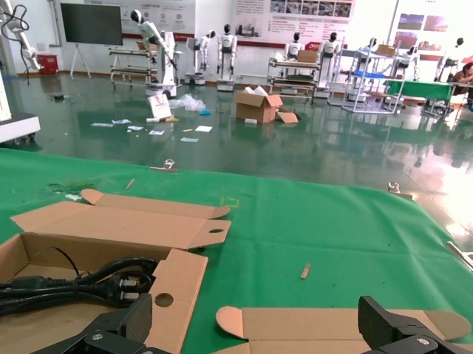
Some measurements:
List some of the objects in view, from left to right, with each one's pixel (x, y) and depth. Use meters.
white humanoid robot: [13, 126]; 2.607 m
red toolbox: [49, 63]; 5.693 m
black television screen: [100, 24]; 5.645 m
open cardboard box: [115, 227]; 0.449 m
black power cable: [118, 283]; 0.351 m
white humanoid robot: [150, 34]; 4.780 m
white plastic bag: [187, 101]; 4.826 m
white humanoid robot: [199, 48]; 5.703 m
white paper sheet: [206, 129]; 3.760 m
white humanoid robot: [227, 42]; 5.551 m
open cardboard box: [261, 108]; 4.030 m
open cardboard box: [267, 330]; 0.340 m
green table: [287, 243]; 0.513 m
white humanoid robot: [293, 48]; 5.614 m
white humanoid robot: [327, 53]; 5.443 m
green table: [429, 90]; 4.321 m
white humanoid robot: [451, 58]; 5.000 m

